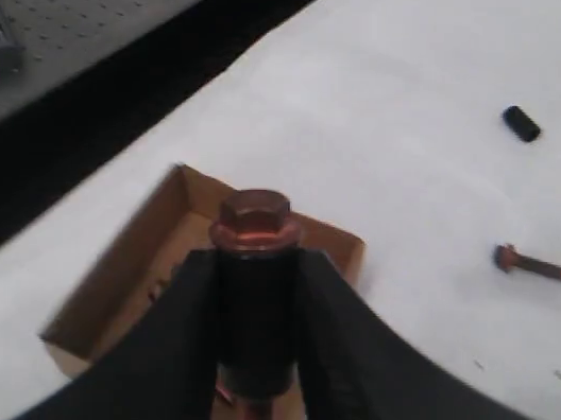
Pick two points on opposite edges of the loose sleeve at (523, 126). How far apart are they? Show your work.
Actual size ≈ 4.0 cm
Endpoints: (505, 109), (536, 139)
Size in the image = √((536 - 505)² + (139 - 109)²) = 43 px
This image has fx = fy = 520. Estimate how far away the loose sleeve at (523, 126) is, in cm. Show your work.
Distance = focal length × actual size / size in the image = 520 × 4.0 / 43 = 48.4 cm
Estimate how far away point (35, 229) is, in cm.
41.5
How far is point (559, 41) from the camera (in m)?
0.606
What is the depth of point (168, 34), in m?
0.535
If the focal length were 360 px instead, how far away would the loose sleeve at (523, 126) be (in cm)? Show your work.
Distance = focal length × actual size / size in the image = 360 × 4.0 / 43 = 33.5 cm
